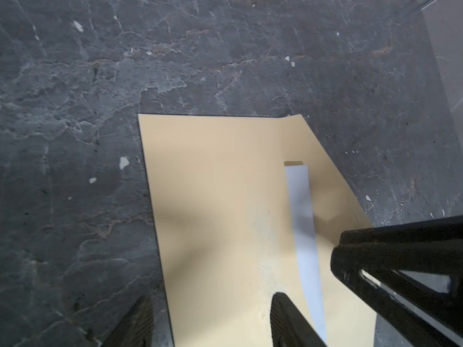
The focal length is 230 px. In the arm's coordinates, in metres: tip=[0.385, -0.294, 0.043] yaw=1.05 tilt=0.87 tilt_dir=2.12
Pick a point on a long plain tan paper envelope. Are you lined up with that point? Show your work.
Long plain tan paper envelope: at (214, 159)
Where the gripper would land, going straight down: (184, 299)
Gap right in the picture: about 0.017 m
Gap up in the picture: about 0.074 m
Picture right, in the arm's axes = (cos(yaw), sin(yaw)) = (cos(1.05), sin(1.05)) = (0.498, 0.867)
Picture up, in the arm's axes = (-sin(yaw), cos(yaw)) = (-0.867, 0.498)
Move = gap right * picture right + gap up * picture up = 0.017 * (0.498, 0.867) + 0.074 * (-0.867, 0.498) = (-0.056, 0.052) m
New position = tip + move = (0.385, -0.294) + (-0.056, 0.052) = (0.329, -0.242) m
Distance to move = sqrt((-0.056)^2 + 0.052^2) = 0.076 m
Lined up (within 0.02 m)? 0.076 >= 0.02, so no
